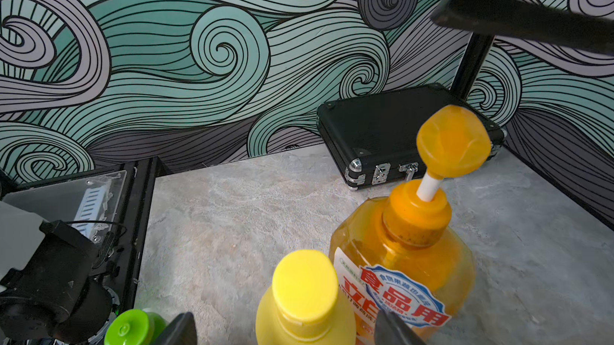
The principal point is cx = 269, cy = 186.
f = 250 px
How would the fingertips need to move, in cm along the camera axes x right, y down, z forward, to reach the yellow bottle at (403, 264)? Give x, y, z. (7.3, -0.6, 5.4)
